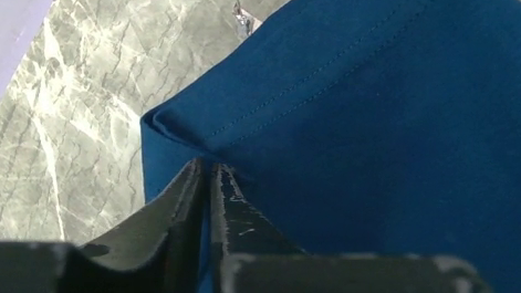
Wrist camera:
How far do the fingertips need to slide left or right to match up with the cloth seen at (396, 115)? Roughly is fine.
It's 6 cm to the right.
